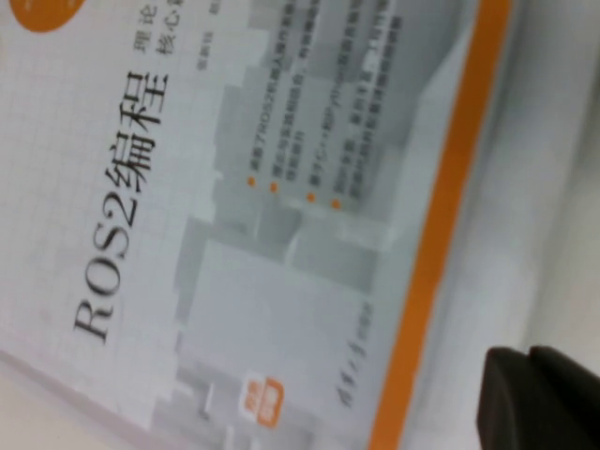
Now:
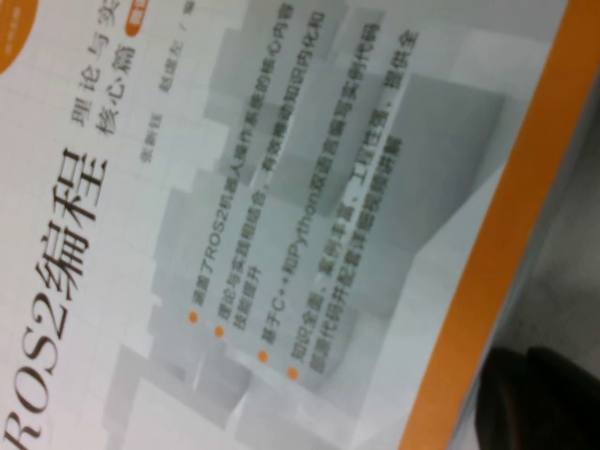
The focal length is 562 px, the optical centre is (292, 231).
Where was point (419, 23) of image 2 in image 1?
out of view
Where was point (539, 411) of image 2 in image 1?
on the gripper
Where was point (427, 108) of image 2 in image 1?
out of view
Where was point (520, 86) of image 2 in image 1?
out of view
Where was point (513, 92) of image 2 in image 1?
out of view
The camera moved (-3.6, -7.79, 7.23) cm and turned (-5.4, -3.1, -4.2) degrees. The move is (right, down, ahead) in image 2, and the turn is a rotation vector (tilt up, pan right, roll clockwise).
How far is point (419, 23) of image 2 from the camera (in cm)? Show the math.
Match in image 1: out of view, so can't triangulate
Depth by eye ≈ 11.0 cm
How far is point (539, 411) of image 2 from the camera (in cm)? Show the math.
Match in image 1: it moves with the camera, so can't triangulate
Depth by eye ≈ 8.8 cm
